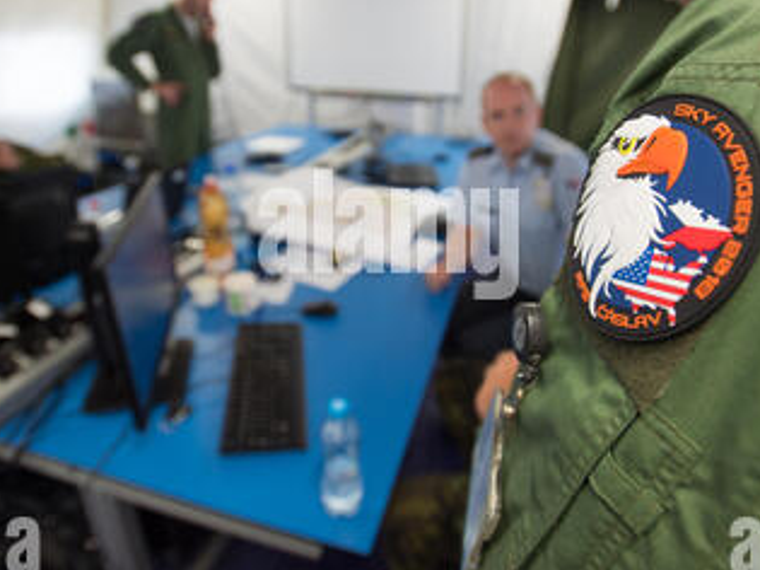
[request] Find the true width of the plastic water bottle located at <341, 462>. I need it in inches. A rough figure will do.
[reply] Approx. 2 inches.
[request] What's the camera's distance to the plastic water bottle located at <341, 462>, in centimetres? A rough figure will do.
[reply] Approx. 96 centimetres.
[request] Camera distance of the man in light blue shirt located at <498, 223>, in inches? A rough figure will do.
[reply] Approx. 60 inches.
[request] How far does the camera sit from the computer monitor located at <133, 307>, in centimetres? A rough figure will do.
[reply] Approx. 98 centimetres.
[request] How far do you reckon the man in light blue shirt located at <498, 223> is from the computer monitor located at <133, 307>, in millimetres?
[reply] Approx. 912 millimetres.
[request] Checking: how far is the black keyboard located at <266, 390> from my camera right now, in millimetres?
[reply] Approx. 1124 millimetres.
